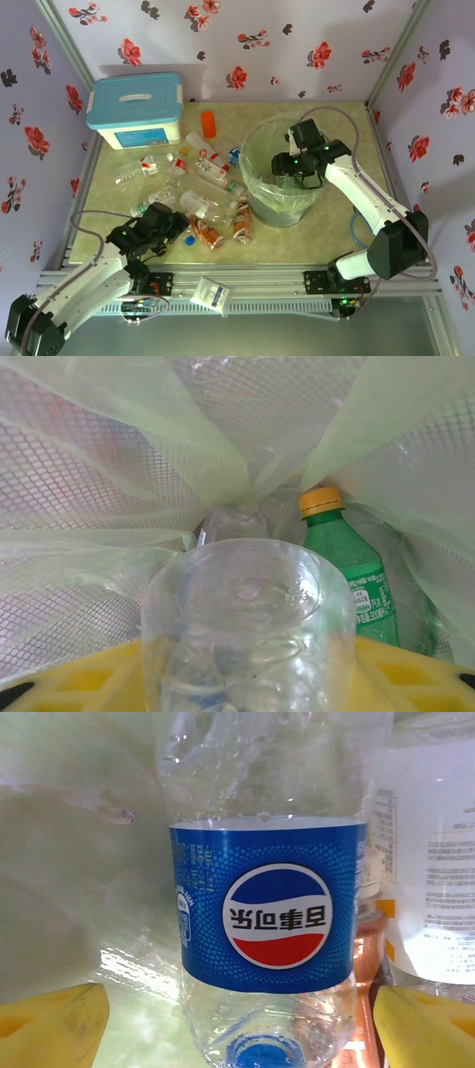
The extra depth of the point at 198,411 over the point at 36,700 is 4.9 centimetres.
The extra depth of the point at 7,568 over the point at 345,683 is 4.5 centimetres.
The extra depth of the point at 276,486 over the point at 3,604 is 7.3 centimetres.
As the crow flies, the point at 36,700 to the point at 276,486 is 17.1 centimetres.
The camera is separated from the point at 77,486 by 11.9 centimetres.
